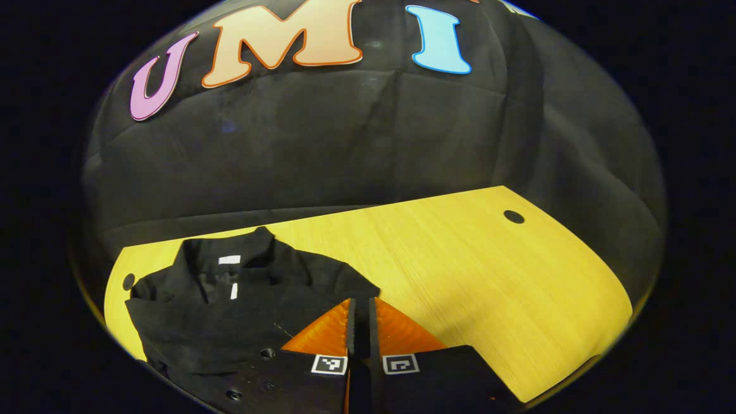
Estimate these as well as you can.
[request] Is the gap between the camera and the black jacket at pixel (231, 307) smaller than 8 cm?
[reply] no
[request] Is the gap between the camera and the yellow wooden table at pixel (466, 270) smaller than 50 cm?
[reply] yes
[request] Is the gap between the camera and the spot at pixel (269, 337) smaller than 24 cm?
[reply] yes
